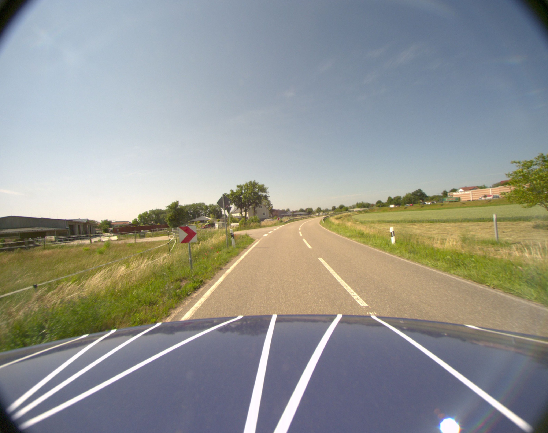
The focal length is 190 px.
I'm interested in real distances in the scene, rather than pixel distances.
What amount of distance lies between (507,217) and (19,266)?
1917 inches

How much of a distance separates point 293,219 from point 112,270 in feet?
142

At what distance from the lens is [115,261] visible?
41.3ft

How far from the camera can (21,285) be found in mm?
9183

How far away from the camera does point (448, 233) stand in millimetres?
17748

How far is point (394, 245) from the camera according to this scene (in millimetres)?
8761

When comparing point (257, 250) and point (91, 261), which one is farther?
point (91, 261)

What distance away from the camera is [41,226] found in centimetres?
4598

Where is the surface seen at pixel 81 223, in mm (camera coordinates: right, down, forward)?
(-59832, 1383, 59554)

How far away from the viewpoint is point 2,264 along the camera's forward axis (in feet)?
52.0

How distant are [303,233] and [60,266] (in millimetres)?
18061

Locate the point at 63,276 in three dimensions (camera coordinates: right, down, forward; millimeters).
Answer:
(-10789, 2942, 9791)

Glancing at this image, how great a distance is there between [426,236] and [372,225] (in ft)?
47.2

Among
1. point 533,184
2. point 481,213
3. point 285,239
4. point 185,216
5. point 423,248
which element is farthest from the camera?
point 185,216

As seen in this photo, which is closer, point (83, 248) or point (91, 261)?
point (91, 261)

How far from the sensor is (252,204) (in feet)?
234

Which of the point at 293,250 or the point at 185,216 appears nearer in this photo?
the point at 293,250

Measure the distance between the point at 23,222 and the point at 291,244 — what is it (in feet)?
221

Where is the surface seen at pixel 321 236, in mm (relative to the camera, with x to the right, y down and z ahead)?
(3674, 1399, 15075)

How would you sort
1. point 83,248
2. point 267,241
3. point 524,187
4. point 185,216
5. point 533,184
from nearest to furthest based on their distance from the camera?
point 267,241 < point 533,184 < point 524,187 < point 83,248 < point 185,216

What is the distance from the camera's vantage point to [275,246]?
10.7 meters

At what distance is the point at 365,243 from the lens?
10754 millimetres

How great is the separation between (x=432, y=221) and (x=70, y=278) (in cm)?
4072
